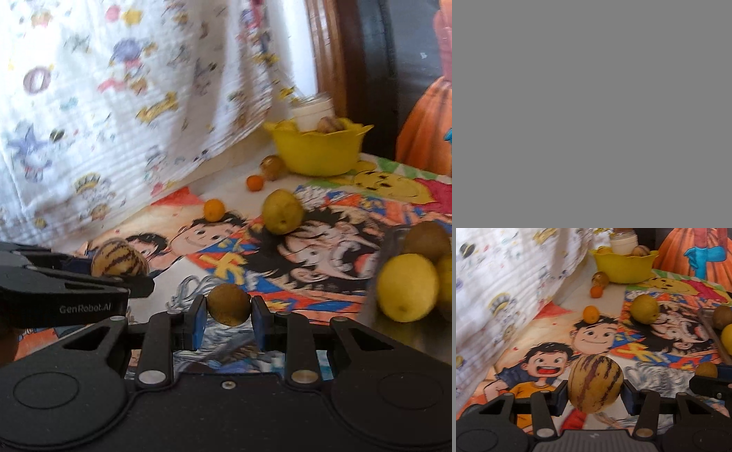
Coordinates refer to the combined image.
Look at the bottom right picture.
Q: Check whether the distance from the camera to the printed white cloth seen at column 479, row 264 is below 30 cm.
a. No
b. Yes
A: b
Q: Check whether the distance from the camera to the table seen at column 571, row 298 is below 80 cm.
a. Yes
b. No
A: a
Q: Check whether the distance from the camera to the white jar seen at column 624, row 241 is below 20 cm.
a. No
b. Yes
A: a
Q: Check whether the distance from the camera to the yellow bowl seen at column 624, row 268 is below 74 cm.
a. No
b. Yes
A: b
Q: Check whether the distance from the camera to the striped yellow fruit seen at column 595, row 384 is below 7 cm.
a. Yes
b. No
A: b
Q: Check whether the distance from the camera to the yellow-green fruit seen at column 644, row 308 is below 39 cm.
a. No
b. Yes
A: b
